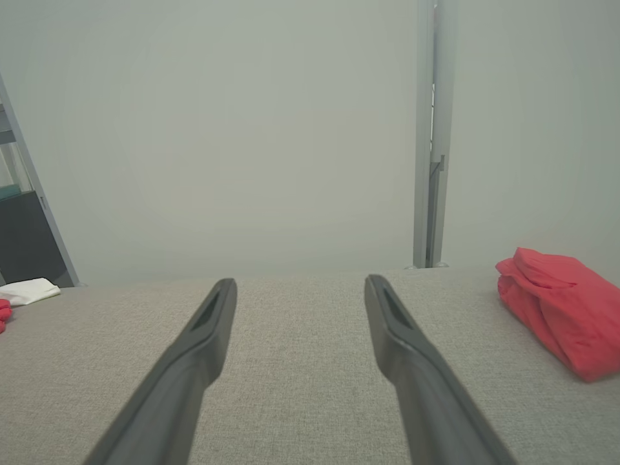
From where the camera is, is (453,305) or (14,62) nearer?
(453,305)

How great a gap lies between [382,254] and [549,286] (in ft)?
1.636

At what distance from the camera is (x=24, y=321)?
0.439 meters

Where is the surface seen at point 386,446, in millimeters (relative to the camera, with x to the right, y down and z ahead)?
(55, 153, 217)

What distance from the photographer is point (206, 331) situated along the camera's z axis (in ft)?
0.260

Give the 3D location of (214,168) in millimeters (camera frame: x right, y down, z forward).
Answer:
(-232, -151, 774)

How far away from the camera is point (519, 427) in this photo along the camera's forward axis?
0.736 ft

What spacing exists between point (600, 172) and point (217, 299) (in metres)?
0.913

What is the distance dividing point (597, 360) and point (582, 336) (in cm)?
2.1

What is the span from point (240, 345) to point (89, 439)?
0.151 metres

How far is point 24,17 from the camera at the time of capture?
69.4 centimetres

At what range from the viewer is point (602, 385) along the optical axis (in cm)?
25.4

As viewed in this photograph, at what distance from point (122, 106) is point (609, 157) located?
3.550 feet

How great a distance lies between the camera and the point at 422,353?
0.074 metres

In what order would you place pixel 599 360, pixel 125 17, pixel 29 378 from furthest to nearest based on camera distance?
1. pixel 125 17
2. pixel 29 378
3. pixel 599 360

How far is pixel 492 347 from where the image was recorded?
30.8 cm

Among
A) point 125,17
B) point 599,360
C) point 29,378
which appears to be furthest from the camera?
point 125,17

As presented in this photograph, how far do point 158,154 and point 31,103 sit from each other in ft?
1.098

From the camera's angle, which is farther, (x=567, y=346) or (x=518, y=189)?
(x=518, y=189)

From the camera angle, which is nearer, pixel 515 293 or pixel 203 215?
pixel 515 293

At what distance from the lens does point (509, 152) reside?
71.7 centimetres

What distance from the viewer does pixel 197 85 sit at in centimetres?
71.9

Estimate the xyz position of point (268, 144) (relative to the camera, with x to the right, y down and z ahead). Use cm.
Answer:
(-9.7, -20.0, 74.8)
